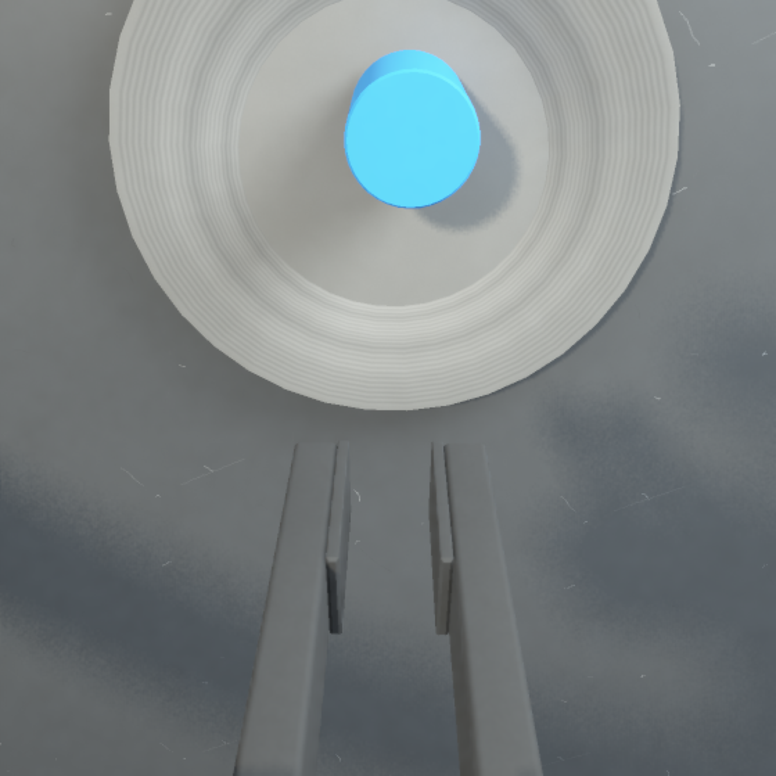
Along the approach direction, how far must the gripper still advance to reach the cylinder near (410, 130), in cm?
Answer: 14.4cm.
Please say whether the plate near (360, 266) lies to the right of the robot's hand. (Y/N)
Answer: N.
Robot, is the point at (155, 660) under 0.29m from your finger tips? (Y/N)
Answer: N.
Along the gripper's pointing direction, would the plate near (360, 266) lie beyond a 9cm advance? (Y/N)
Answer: Y.
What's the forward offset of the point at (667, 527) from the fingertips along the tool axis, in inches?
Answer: 7.6in.
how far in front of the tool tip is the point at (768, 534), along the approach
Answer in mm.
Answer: 193mm.
